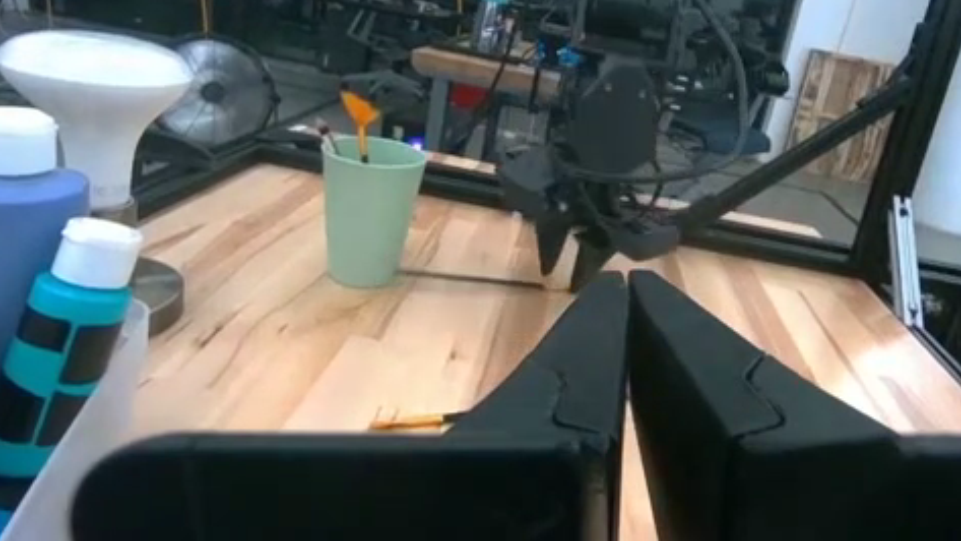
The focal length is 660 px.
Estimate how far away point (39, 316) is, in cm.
25.0
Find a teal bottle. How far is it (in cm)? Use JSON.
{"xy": [72, 320], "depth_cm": 25.1}
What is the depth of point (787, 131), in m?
4.656
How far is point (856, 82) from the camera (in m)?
4.544
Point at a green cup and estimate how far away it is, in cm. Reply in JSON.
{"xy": [370, 190], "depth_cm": 49.2}
